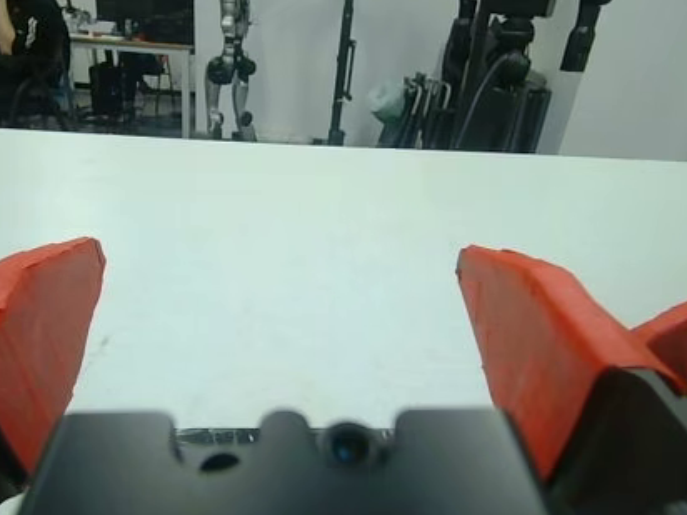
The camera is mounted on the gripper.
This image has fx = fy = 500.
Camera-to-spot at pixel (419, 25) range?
288.2 centimeters
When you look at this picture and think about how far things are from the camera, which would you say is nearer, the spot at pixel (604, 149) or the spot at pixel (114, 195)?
the spot at pixel (114, 195)
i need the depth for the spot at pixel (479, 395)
22.6 centimeters
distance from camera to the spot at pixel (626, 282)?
37.3 centimeters
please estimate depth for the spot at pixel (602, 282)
36.8 centimeters
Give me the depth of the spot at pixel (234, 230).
39.0 centimeters
